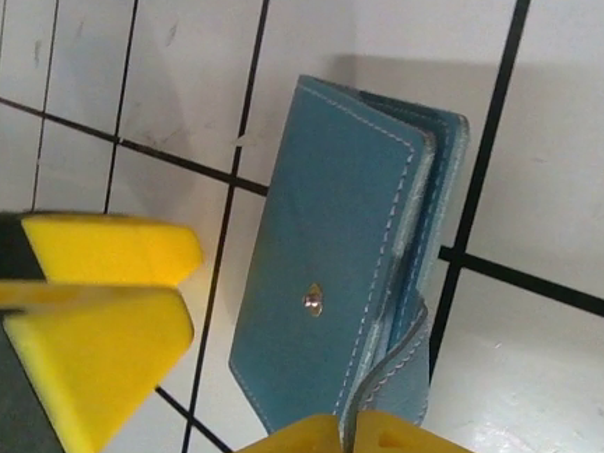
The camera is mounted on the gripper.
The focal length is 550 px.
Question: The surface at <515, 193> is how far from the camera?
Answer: 5.2 in

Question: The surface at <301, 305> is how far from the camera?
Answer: 6.0 in

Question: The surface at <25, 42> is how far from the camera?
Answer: 14.8 in

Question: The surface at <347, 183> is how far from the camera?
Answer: 5.4 in

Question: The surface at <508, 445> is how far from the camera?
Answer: 5.1 in

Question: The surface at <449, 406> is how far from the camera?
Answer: 5.6 in

